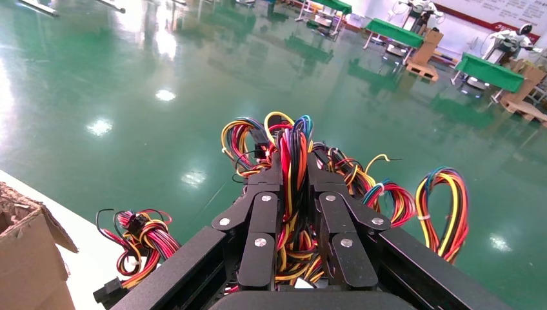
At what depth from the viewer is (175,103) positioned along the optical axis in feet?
6.71

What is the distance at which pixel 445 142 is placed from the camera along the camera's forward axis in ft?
9.19

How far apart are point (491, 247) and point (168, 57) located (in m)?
2.94

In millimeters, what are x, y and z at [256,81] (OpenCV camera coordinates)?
(-183, -732, 2694)

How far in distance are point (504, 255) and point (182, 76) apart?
2.67 m

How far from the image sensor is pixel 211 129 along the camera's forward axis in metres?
1.91

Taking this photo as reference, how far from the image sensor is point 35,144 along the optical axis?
1454 mm

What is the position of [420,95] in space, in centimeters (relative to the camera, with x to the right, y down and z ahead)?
(188.1, -81.4, 362.1)

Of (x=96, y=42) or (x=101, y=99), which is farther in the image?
(x=96, y=42)

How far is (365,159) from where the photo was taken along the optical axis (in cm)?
224.2

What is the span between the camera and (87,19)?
277.1 cm

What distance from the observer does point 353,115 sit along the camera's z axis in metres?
2.75

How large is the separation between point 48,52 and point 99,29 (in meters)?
0.67

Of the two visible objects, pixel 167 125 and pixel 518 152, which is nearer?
pixel 167 125

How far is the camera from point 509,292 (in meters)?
1.56

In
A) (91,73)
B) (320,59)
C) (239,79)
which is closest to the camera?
(91,73)

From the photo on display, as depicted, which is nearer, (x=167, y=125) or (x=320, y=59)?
(x=167, y=125)

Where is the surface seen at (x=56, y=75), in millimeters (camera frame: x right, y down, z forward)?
(-1538, -582, 1956)

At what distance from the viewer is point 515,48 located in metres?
4.17

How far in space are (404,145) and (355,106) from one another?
25.39 inches

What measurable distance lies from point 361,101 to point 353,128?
631 mm

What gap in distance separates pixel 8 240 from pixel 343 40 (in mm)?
5142

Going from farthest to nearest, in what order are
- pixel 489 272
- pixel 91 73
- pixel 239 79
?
pixel 239 79
pixel 91 73
pixel 489 272
